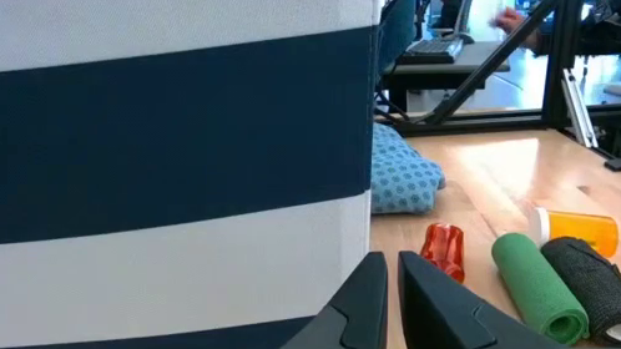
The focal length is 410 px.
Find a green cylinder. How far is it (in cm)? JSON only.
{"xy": [548, 303], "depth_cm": 28.0}
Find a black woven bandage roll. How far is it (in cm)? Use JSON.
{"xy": [586, 271], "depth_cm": 30.8}
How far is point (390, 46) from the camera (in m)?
0.559
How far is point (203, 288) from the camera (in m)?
0.154
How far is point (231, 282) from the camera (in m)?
0.155
